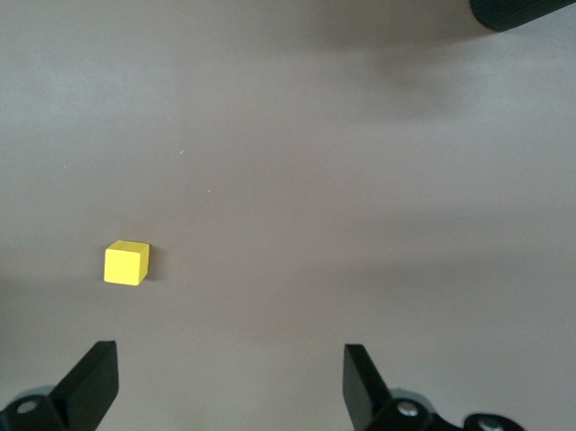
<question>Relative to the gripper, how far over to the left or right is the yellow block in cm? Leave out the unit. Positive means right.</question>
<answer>-17.3</answer>
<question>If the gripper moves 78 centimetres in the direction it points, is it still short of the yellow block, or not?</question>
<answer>no</answer>
